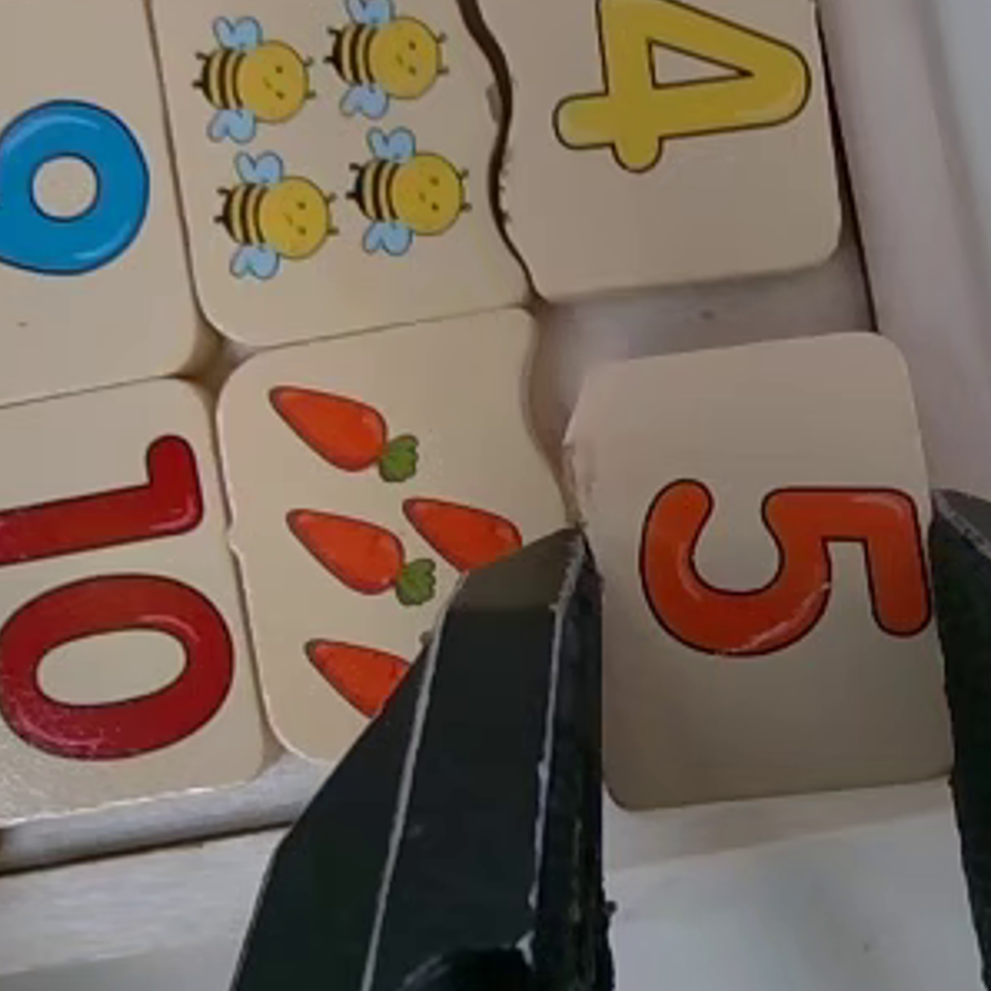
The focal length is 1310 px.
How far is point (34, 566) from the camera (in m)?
0.112
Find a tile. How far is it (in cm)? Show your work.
Location: (749, 480)
Opposite edges: (733, 350), (786, 793)
Span in the image = sqrt((786 - 733)^2 + (793 - 350)^2) = 446 px
True span ≈ 3.4 cm
Depth = focal length * true span / span in the image = 1310 * 3.4 / 446 = 10.0 cm
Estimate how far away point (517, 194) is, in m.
0.110
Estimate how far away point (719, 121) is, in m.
0.109
